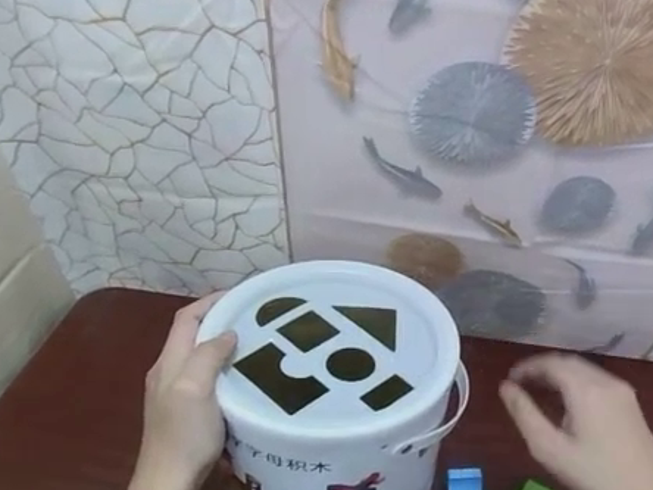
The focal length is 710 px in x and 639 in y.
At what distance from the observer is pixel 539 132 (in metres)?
0.563

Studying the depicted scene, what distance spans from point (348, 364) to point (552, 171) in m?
0.259

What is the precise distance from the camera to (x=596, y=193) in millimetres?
594

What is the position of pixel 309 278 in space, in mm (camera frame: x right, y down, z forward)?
(-12, 29, 540)

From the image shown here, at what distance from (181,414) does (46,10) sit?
383 millimetres

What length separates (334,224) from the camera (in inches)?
27.72

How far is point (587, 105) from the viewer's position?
535 millimetres

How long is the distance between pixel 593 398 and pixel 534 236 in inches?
9.14

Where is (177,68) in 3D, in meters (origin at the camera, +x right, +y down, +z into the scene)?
(-0.120, -0.159, 0.618)

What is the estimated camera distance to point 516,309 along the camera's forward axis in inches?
28.43

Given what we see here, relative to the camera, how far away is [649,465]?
41.1 centimetres

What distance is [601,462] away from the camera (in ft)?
1.354

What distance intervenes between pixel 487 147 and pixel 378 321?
193mm

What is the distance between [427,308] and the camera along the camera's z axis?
510 millimetres

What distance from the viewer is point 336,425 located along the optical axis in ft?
1.436

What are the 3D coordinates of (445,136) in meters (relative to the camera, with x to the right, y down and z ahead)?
(0.099, -0.099, 0.591)

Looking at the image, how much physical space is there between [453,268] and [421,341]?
0.229 meters
